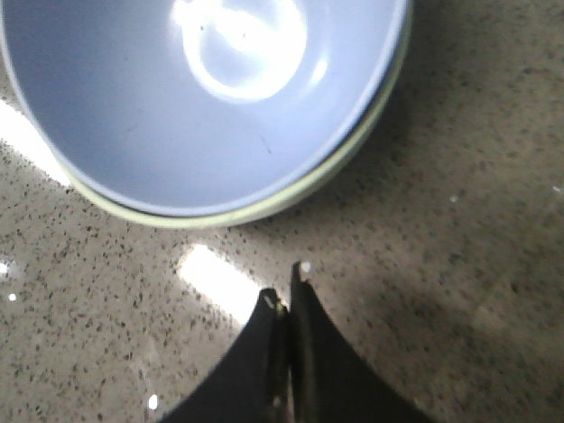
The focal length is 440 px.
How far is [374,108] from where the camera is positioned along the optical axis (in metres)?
0.120

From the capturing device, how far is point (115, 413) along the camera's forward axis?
0.189 m

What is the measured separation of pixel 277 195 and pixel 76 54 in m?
0.100

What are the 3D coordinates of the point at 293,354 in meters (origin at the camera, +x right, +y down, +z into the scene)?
(0.002, 0.030, 0.095)

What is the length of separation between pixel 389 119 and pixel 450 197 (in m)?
0.040

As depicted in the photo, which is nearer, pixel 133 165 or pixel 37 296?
pixel 133 165

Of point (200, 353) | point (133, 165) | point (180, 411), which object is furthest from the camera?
point (200, 353)

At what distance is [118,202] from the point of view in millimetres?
143

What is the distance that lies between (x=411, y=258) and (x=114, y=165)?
0.114 metres

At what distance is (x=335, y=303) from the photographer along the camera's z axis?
0.174 m

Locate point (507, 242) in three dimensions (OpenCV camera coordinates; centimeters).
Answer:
(8.1, 1.1, 16.2)

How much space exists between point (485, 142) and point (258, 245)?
0.098 metres

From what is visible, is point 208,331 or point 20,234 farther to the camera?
point 20,234

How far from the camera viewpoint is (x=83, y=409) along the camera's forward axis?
0.635 feet

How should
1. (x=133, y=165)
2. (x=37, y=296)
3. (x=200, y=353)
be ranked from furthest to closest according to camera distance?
1. (x=37, y=296)
2. (x=200, y=353)
3. (x=133, y=165)

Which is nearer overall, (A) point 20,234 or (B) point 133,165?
(B) point 133,165

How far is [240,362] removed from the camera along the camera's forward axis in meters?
0.080

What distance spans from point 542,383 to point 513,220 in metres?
0.055

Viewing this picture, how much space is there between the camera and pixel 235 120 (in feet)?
0.612

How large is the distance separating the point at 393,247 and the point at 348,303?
0.028 meters

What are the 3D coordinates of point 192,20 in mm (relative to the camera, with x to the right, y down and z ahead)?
(-39, -83, 192)

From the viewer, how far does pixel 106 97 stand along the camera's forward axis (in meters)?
0.171

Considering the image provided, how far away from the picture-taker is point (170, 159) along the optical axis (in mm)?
165
